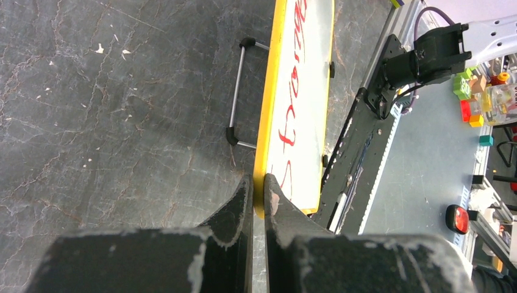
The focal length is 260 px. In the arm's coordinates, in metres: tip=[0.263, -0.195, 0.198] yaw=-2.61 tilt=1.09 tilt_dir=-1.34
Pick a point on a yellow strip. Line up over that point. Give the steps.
Yellow strip: at (261, 152)
Going straight down, the gripper lands at: (179, 181)
Gap right in the picture ≈ -0.003 m
Gap up in the picture ≈ 0.015 m
Picture right, in the arm's axes = (cos(yaw), sin(yaw)) = (cos(-2.61), sin(-2.61)) = (-0.862, -0.507)
Picture up, in the arm's axes = (-sin(yaw), cos(yaw)) = (0.507, -0.862)
Move = gap right × picture right + gap up × picture up = -0.003 × (-0.862, -0.507) + 0.015 × (0.507, -0.862) = (0.010, -0.011) m
Goal = tip + move = (0.263, -0.195) + (0.010, -0.011) = (0.273, -0.206) m
Length of the move = √(0.010² + (-0.011)²) = 0.015 m
Lined up already (within 0.02 m)? 0.015 < 0.02, so yes
